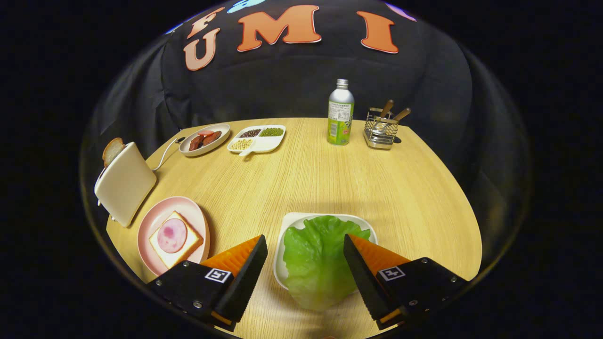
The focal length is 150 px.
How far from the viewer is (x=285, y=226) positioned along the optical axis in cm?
22.2

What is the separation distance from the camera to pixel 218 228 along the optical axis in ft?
0.742

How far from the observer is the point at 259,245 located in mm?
119

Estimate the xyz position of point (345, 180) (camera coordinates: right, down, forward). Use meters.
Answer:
(0.078, 0.011, 0.304)

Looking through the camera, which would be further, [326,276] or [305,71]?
[305,71]

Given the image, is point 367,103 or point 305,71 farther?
point 367,103

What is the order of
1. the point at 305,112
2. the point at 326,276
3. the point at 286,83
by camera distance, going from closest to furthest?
the point at 326,276 < the point at 286,83 < the point at 305,112

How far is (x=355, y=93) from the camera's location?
530mm

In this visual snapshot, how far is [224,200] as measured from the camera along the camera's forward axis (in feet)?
0.898

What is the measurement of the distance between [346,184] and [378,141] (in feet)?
0.580

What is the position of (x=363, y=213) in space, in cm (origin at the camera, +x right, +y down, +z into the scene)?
(9.8, 7.5, 24.4)

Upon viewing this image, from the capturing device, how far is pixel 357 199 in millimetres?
267

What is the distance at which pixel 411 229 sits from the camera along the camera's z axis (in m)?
0.207

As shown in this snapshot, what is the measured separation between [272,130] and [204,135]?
0.250 m

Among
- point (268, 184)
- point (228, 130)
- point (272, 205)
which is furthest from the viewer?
point (228, 130)

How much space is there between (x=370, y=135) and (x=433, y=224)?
0.291 meters

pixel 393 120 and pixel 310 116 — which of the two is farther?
pixel 310 116

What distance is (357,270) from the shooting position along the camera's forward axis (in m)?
0.092

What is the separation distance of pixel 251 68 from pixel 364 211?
74.7 cm

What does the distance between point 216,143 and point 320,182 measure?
34.9 cm

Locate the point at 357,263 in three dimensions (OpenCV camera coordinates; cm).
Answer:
(3.8, 7.6, 9.5)

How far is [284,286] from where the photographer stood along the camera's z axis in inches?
5.46

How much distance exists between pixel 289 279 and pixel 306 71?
0.709 meters
